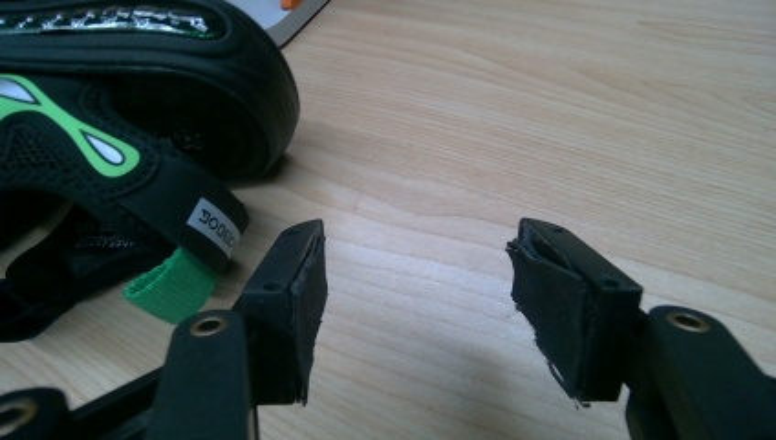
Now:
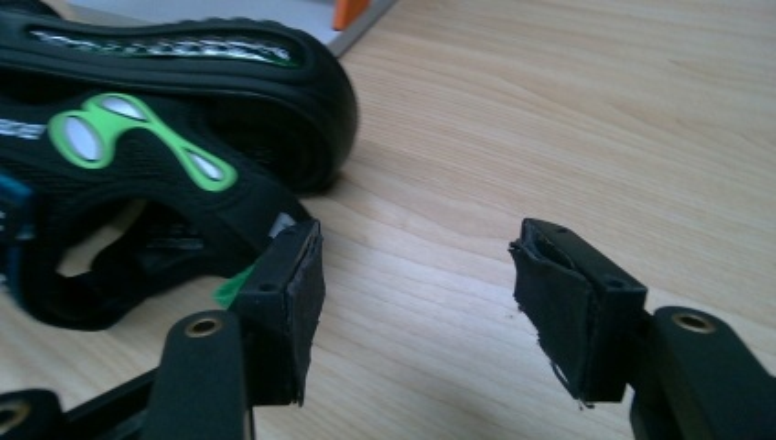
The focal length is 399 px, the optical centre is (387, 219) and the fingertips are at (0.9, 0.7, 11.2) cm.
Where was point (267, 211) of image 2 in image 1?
[181, 197]
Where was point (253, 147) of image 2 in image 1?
[178, 131]
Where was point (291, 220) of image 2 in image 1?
[213, 206]
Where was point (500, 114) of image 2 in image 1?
[459, 87]
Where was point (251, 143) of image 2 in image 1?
[175, 127]
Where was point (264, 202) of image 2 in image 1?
[176, 187]
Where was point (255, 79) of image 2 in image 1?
[166, 53]
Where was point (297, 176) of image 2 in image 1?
[234, 162]
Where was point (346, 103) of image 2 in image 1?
[280, 79]
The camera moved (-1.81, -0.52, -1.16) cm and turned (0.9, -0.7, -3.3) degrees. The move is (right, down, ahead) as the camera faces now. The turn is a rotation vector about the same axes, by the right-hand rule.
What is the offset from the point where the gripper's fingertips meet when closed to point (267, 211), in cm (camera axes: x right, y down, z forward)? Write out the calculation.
In image 1: (181, 197)
Lens distortion: small
Without the rotation = (181, 197) rotated by (-0.9, 0.7, 3.3) degrees = (189, 192)
Shift in x = 189 − 267 = -78 px
Pixels from centre = 189 − 387 = -198 px
Depth = (focal length × move right − pixels from centre × move ahead) / shift = (399 × (-1.81) − (-198) × (-1.16)) / (-78) = (-722.19 − 229.68) / (-78) = -951.87 / (-78) = 12.2 cm
Right of the camera = (x − centre x) × depth / focal length = (267 − 387) × 12.2 / 399 = -3.7 cm
Down from the camera = (y − centre y) × depth / focal length = (211 − 219) × 12.2 / 399 = -0.2 cm
Offset = (right, down, depth) − fingertips = (-3.7, -0.2, 12.2) − (0.9, 0.7, 11.2) = (-4.6, -0.9, 1.0) cm
If I closed now, would that point be between the fingertips? maybe
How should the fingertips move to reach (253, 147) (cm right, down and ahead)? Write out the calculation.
In image 1: (178, 131)
Lens distortion: small
Without the rotation = (178, 131) rotated by (-0.9, 0.7, 3.3) degrees = (190, 126)
Shift in x = 190 − 253 = -63 px
Pixels from centre = 190 − 387 = -197 px
Depth = (focal length × move right − pixels from centre × move ahead) / shift = (399 × (-1.81) − (-197) × (-1.16)) / (-63) = (-722.19 − 228.52) / (-63) = -950.71 / (-63) = 15.1 cm
Right of the camera = (x − centre x) × depth / focal length = (253 − 387) × 15.1 / 399 = -5.1 cm
Down from the camera = (y − centre y) × depth / focal length = (147 − 219) × 15.1 / 399 = -2.7 cm
Offset = (right, down, depth) − fingertips = (-5.1, -2.7, 15.1) − (0.9, 0.7, 11.2) = (-6.0, -3.4, 3.9) cm
If I closed now, would that point be between the fingertips? no
